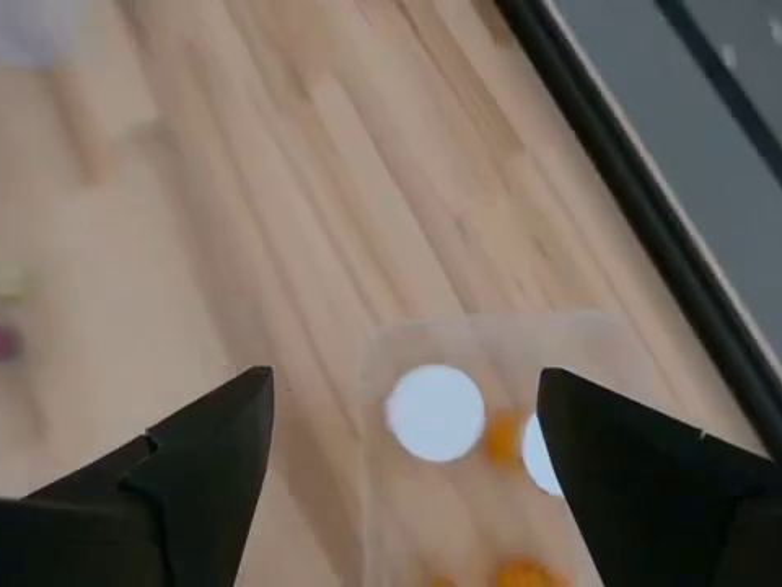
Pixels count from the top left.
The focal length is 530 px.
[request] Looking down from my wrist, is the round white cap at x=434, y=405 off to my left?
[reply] No.
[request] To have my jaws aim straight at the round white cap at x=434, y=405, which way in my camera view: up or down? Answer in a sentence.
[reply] Go down.
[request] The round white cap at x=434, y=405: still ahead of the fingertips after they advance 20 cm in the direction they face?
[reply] No.
